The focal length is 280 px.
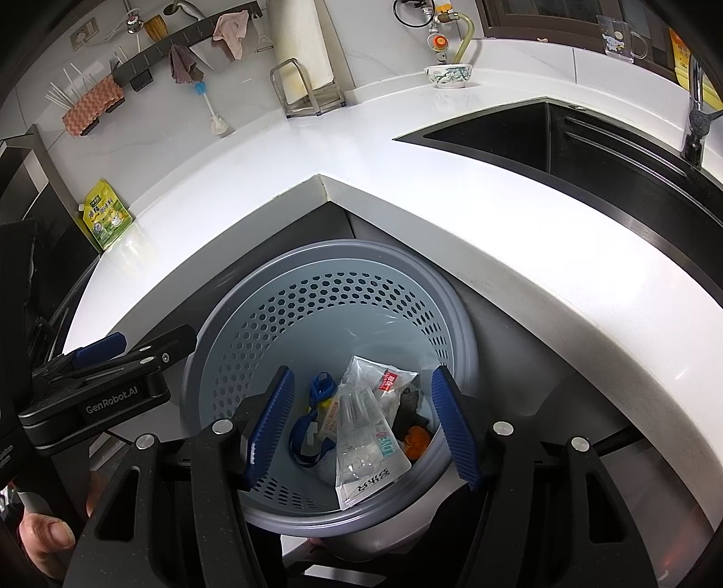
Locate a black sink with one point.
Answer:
(519,131)

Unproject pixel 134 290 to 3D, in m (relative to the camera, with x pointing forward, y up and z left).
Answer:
(0.239, 0.021, 0.261)

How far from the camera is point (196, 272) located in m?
0.247

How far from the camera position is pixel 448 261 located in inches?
6.83

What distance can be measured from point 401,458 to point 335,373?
0.256 metres

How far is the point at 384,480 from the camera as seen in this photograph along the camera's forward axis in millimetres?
153

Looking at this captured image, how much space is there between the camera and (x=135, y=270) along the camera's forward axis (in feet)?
0.920

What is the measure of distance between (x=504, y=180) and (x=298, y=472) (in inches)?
14.60

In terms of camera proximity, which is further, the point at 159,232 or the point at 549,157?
the point at 549,157

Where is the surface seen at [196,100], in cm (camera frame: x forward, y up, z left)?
(49.0, 56.6, 45.2)

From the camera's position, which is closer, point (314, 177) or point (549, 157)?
point (314, 177)

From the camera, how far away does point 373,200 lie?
0.205 m

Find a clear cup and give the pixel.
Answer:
(619, 35)

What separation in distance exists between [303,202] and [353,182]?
74 mm

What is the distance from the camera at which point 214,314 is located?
0.269m

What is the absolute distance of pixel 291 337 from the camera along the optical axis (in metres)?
0.356

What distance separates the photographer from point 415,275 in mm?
234

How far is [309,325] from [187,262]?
0.177m

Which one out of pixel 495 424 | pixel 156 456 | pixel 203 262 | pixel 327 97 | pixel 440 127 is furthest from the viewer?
pixel 327 97
